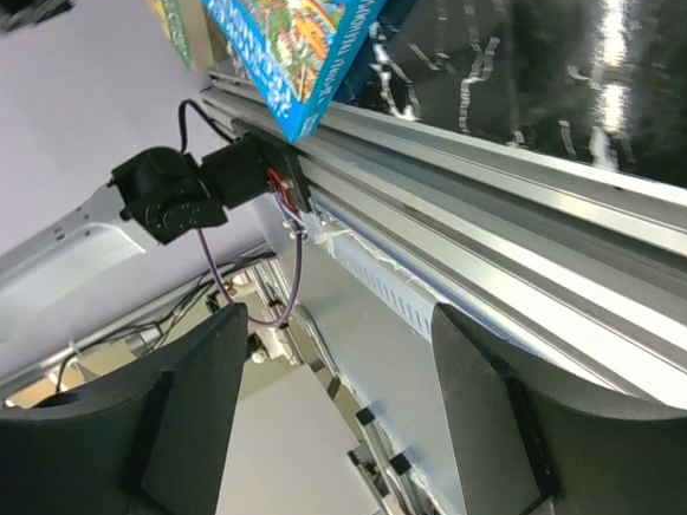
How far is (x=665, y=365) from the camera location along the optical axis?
149mm

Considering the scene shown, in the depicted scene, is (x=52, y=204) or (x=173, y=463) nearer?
(x=173, y=463)

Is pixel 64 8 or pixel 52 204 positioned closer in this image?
pixel 64 8

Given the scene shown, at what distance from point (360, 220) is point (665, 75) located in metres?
0.247

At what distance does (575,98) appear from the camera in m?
0.131

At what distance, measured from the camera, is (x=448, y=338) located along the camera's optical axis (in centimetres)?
12.9

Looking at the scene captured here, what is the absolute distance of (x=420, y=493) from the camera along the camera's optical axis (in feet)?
2.267

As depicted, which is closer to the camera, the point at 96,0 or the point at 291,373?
the point at 96,0

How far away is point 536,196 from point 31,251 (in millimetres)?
442

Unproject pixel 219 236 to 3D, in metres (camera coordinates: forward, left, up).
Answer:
(0.836, 0.224, 0.038)

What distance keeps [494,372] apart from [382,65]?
0.549ft

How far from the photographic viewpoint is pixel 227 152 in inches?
18.66

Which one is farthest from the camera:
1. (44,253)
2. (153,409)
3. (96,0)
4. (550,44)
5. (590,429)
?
(96,0)

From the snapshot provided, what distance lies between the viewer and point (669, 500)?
0.047m

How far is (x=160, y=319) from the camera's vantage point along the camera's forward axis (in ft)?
2.682

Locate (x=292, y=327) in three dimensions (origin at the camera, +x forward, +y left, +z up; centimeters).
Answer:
(141.2, 15.5, -21.4)

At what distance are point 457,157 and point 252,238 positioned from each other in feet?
2.307

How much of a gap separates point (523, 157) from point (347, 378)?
0.689m

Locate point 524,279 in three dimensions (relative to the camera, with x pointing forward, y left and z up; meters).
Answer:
(0.197, -0.077, -0.009)

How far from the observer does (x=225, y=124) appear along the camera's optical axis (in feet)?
2.194

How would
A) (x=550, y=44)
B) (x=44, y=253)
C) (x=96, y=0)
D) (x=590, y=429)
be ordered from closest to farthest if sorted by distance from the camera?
1. (x=590, y=429)
2. (x=550, y=44)
3. (x=44, y=253)
4. (x=96, y=0)

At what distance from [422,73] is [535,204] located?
2.75 inches

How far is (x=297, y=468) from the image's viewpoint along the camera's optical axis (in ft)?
7.658
